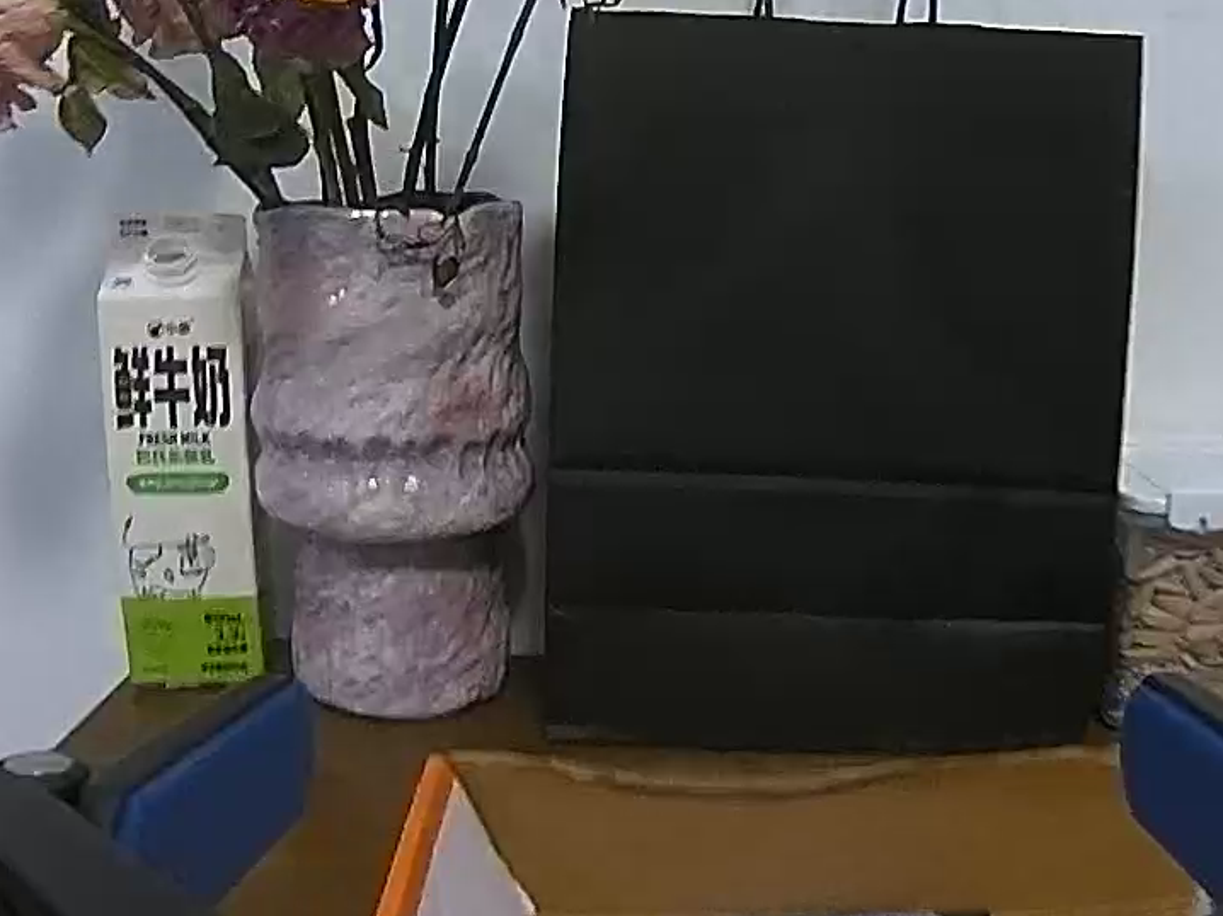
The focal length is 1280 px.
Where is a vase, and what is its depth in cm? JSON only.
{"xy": [392, 380], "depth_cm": 54.0}
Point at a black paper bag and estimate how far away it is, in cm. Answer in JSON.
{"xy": [847, 257], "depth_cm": 54.6}
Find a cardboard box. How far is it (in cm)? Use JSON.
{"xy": [535, 881], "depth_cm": 41.1}
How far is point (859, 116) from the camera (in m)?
0.538
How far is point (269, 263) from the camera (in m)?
0.546
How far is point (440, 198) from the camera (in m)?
0.542
